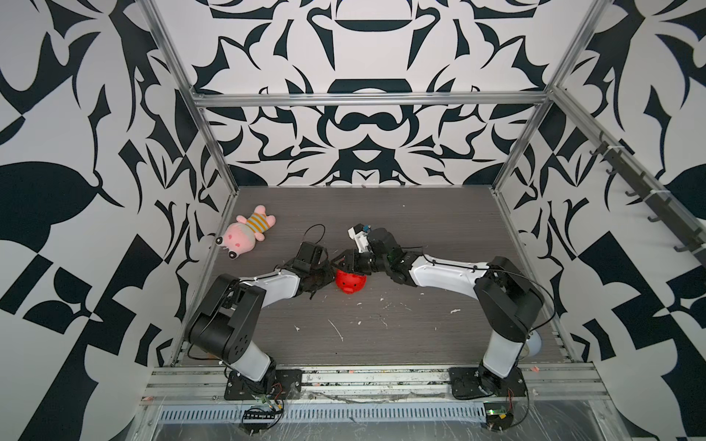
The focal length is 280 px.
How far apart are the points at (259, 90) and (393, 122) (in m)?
0.479
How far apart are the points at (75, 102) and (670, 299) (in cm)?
130.2
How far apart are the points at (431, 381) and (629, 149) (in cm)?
77.5
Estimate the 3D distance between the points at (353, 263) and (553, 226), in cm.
69.6
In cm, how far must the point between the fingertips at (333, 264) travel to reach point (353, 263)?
11.0
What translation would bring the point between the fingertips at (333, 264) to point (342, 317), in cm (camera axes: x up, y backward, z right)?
-17.4, -2.8, 2.7
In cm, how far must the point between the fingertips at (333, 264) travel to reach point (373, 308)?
19.8
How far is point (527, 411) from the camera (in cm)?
71.1
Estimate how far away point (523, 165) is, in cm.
110.4
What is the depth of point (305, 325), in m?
0.857
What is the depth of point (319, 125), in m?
1.048
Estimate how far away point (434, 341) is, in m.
0.838
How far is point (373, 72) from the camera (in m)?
0.897
